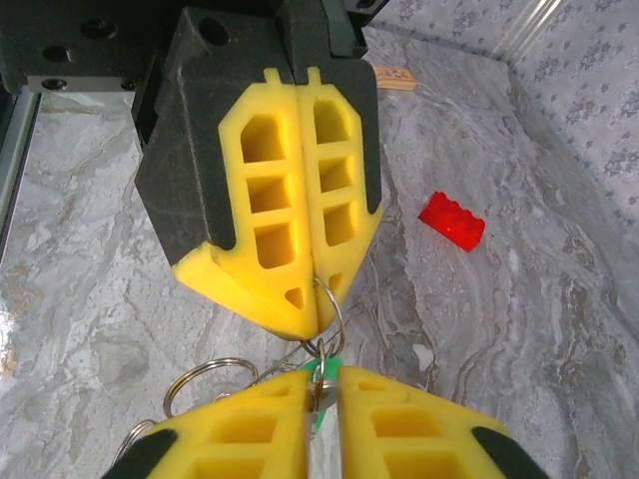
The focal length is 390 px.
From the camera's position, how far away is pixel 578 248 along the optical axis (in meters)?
0.476

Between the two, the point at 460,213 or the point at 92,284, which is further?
the point at 460,213

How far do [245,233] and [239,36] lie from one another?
0.135 ft

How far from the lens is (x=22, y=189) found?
0.276 m

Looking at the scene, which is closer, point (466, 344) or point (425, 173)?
point (466, 344)

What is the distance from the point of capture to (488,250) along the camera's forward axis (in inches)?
16.30

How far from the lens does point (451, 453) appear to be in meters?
0.058

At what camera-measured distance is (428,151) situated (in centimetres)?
48.0

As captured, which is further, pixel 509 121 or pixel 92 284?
pixel 509 121

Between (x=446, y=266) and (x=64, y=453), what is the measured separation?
323 mm

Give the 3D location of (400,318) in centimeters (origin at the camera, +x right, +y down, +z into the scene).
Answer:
(6.7, 6.6, 32.7)

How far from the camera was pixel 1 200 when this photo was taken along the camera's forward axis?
0.267 meters

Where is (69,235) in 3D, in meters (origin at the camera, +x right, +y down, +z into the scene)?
(-0.175, -0.003, 0.269)

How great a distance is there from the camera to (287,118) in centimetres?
8.6

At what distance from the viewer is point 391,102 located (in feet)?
1.689

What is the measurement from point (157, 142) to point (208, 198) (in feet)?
0.082

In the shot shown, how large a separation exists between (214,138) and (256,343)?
0.218m

